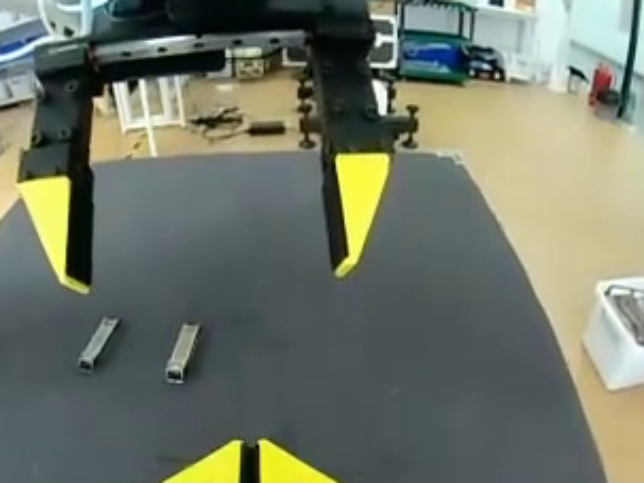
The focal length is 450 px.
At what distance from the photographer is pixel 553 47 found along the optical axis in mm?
3488

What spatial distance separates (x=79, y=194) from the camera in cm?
13.8

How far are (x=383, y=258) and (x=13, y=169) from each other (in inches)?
118.18

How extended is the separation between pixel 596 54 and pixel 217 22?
457.1 centimetres

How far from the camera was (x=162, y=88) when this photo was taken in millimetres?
2824

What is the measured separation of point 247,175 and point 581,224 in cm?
183.0

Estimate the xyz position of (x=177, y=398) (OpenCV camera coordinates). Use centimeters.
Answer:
(-11.0, 12.1, 31.8)

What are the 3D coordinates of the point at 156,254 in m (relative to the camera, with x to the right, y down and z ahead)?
(-0.179, 0.012, 0.465)

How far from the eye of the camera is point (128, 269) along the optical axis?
444mm

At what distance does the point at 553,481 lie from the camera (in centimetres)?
25.9

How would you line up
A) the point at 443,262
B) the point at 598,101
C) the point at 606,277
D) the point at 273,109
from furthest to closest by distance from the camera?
the point at 598,101 → the point at 273,109 → the point at 606,277 → the point at 443,262

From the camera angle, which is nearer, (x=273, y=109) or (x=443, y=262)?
(x=443, y=262)

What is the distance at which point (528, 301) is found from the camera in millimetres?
414

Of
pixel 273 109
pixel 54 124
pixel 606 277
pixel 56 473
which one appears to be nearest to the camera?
pixel 54 124

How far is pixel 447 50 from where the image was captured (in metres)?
3.221

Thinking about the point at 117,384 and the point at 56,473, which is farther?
the point at 117,384

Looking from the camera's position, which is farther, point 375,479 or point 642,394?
point 642,394

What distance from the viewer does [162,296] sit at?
41.1cm

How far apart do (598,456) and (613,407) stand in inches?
44.40

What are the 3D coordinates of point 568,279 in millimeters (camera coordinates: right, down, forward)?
(966, 126, 1559)

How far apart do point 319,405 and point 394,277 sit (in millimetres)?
164

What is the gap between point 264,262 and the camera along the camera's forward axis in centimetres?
45.4

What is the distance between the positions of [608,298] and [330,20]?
1408 millimetres
